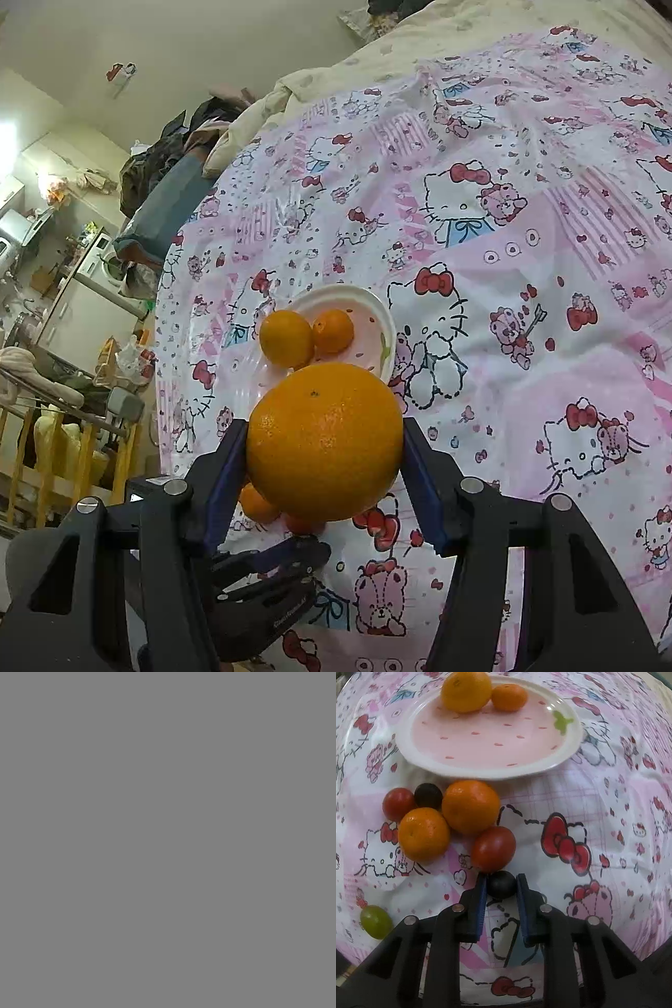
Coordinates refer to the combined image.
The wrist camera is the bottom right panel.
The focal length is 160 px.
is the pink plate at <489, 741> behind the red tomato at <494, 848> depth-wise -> yes
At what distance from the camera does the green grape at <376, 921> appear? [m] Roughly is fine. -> approx. 0.08 metres
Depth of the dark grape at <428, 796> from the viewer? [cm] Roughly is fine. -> approx. 11 centimetres
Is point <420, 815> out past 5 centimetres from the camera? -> yes
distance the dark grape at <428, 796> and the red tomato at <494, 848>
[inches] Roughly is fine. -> approx. 3 inches
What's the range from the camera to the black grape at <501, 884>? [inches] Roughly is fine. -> approx. 4 inches
